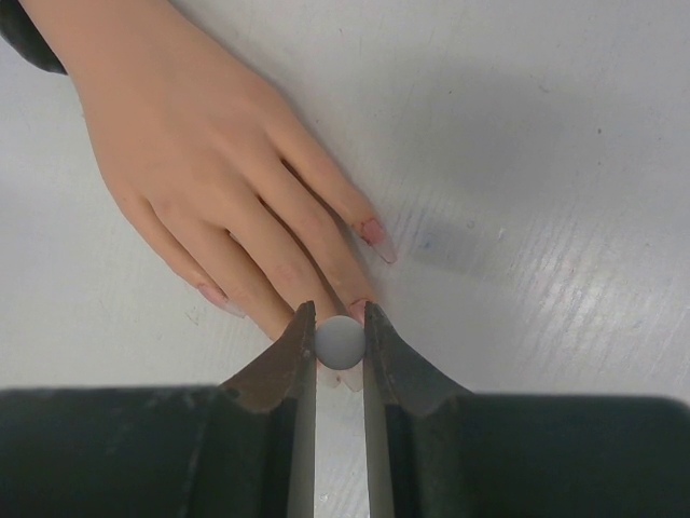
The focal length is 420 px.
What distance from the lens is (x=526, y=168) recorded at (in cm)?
15.6

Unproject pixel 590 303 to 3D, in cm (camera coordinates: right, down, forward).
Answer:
(9.0, 1.4, 15.3)

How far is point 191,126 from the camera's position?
155mm

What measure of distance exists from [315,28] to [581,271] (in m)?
0.14

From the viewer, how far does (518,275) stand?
160 millimetres

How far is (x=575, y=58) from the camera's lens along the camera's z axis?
0.484 feet

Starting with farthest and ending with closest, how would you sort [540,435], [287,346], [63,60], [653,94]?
[63,60], [653,94], [287,346], [540,435]

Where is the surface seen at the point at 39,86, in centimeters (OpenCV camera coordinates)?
(-16.4, -9.5, 22.2)

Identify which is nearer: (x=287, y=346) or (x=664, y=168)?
(x=287, y=346)

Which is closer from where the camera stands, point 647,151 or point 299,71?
point 647,151

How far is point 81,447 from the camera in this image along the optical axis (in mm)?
31

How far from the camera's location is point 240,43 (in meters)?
0.18

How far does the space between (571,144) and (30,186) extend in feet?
0.88

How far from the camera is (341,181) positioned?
164 mm

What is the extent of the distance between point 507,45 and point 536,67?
1.3cm

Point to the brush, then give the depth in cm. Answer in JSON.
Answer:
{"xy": [340, 341], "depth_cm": 12.3}

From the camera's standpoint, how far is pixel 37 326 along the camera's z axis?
0.791ft

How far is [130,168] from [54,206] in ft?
0.32
